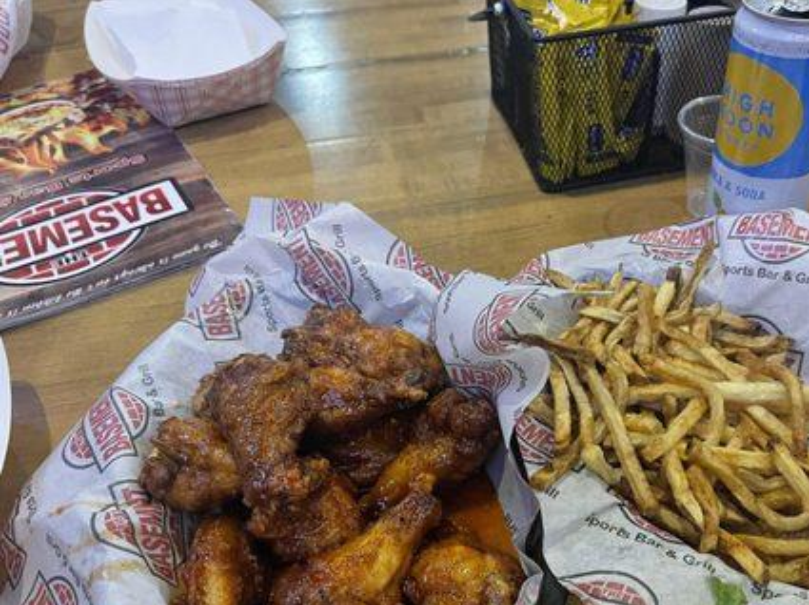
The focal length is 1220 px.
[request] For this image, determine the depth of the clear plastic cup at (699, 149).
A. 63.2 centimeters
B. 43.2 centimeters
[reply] A
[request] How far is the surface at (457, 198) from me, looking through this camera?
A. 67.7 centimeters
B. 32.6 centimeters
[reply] A
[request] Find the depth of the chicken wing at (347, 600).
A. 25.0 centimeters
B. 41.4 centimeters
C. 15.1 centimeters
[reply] B
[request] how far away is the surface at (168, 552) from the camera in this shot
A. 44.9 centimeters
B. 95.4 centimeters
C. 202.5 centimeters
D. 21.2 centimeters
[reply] A
